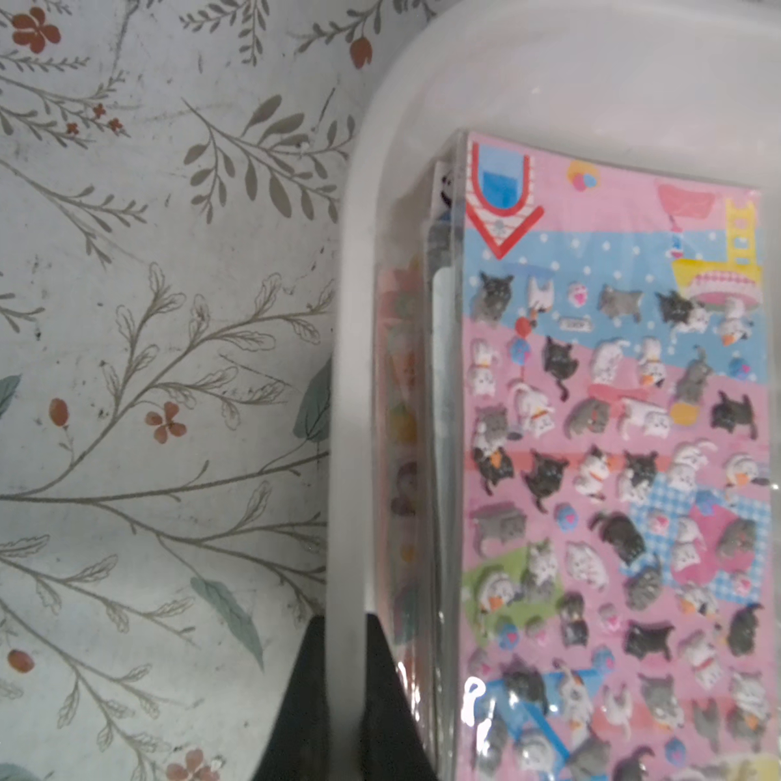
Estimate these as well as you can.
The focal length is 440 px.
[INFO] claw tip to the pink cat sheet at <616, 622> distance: 0.07 m.
